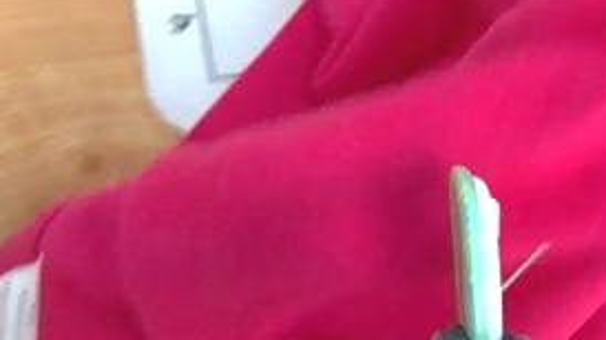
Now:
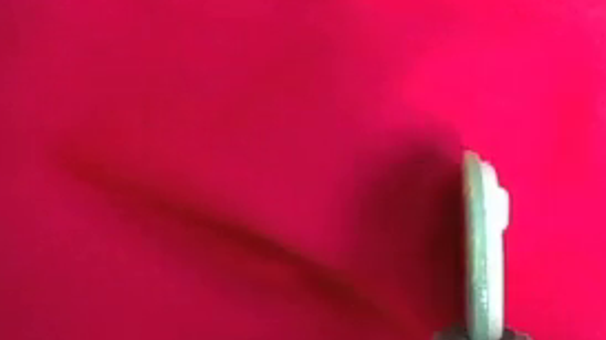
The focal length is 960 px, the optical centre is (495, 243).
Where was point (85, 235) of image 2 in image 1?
hidden
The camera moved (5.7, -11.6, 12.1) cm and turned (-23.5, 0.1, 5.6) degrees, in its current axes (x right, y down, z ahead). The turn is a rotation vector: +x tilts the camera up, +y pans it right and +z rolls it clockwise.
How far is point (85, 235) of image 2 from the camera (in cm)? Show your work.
Match in image 1: hidden, so can't triangulate
Depth by eye ≈ 15.7 cm
